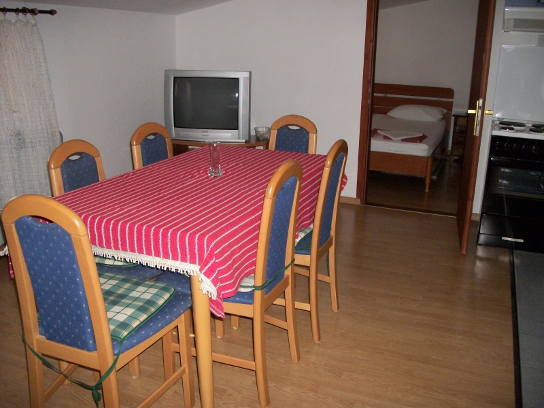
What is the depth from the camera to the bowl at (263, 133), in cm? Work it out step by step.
Edges: (254, 130), (270, 130)
True span across the view ≈ 14.9 cm
Apparent span = 270 − 254 = 16 px
Focal length ≈ 500 px
Depth = focal length × true span ÷ apparent span = 500 × 14.9 ÷ 16 = 465.6 cm
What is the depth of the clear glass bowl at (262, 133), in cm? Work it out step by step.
Edges: (254, 129), (270, 129)
True span across the view ≈ 15.0 cm
Apparent span = 270 − 254 = 16 px
Depth = focal length × true span ÷ apparent span = 500 × 15.0 ÷ 16 = 468.8 cm
